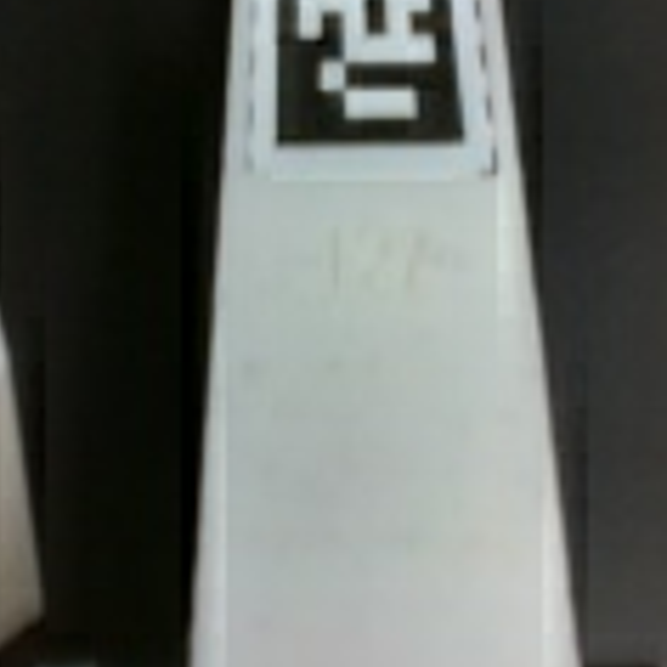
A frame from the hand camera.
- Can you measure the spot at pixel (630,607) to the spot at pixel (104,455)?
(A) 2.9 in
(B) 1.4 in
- (A)
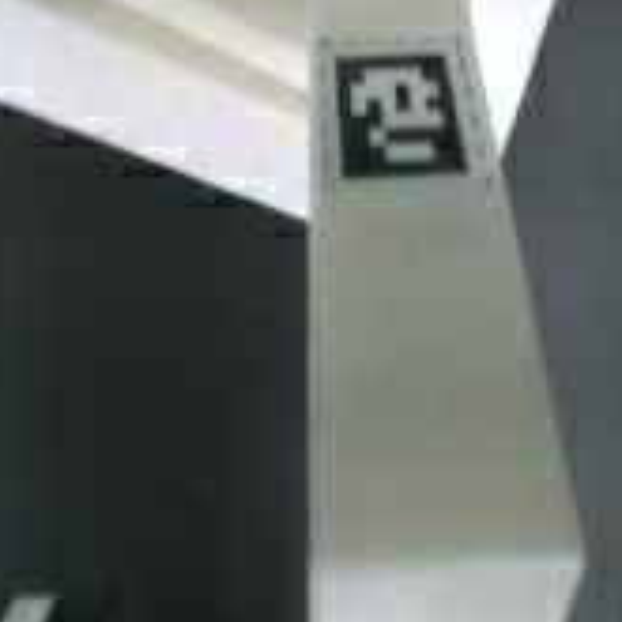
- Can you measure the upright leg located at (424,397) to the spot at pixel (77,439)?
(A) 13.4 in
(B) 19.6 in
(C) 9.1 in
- (C)
